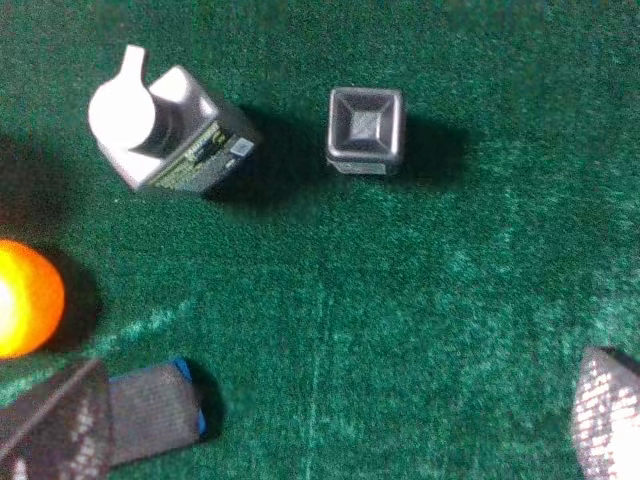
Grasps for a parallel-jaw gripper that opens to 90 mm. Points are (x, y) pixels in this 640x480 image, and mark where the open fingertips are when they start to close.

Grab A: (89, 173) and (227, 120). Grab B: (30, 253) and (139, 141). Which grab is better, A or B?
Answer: A

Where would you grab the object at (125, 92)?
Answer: [[92, 169], [214, 63]]

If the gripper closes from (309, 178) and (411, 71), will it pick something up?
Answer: Yes

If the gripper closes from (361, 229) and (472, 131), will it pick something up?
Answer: No

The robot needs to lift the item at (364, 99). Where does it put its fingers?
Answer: [[313, 132], [423, 134]]

